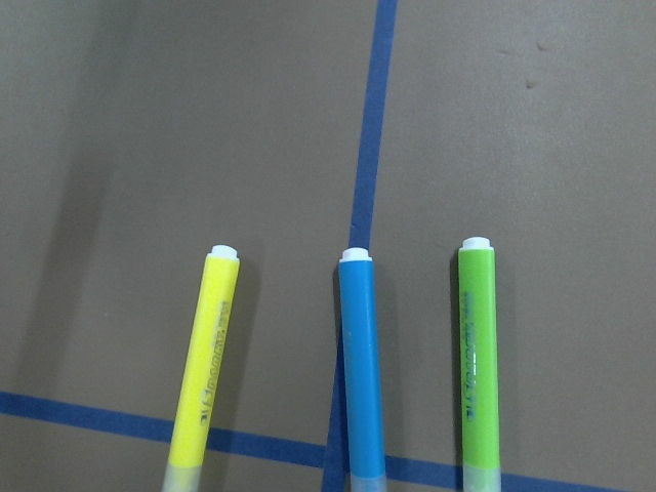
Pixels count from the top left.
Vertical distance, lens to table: 8.8 inches
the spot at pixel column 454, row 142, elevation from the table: 0.0 inches
